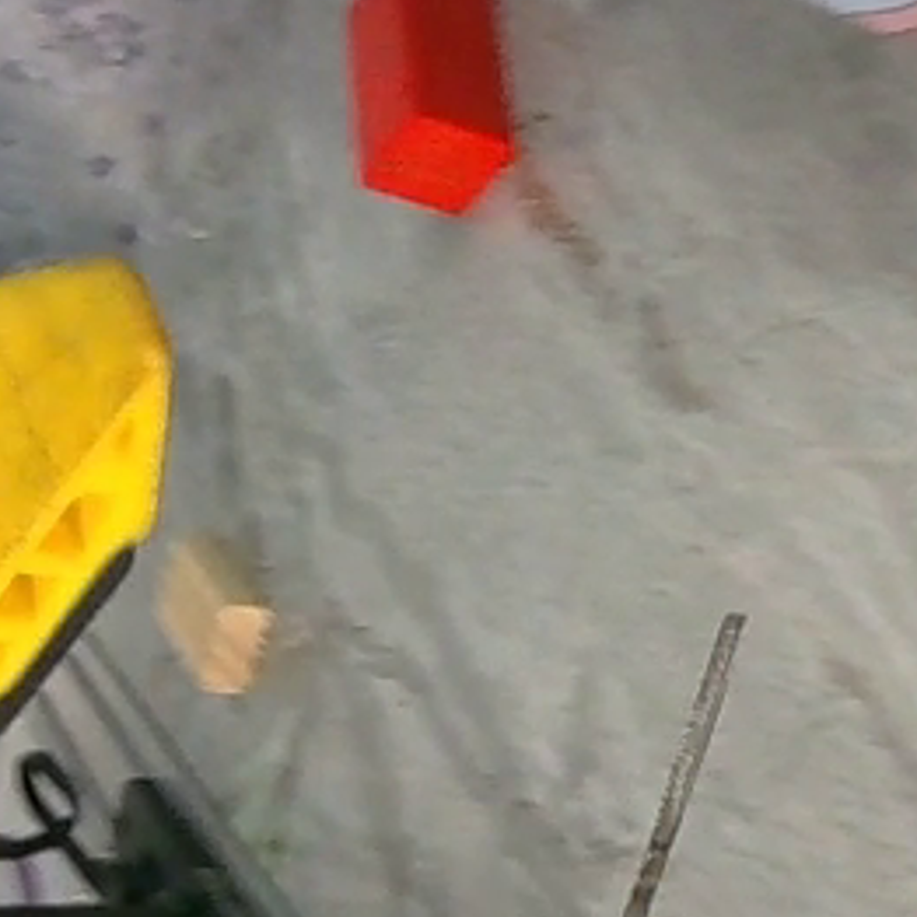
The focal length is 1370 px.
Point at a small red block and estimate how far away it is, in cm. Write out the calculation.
Location: (425, 78)
Edge pixels: (351, 82), (505, 74)
Size in the image = sqrt((505 - 351)^2 + (82 - 74)^2) = 154 px
Real size: about 3.9 cm
Distance = focal length * real size / size in the image = 1370 * 3.9 / 154 = 34.7 cm
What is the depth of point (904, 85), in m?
0.23
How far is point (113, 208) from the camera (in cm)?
63.9
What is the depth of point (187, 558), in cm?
44.5
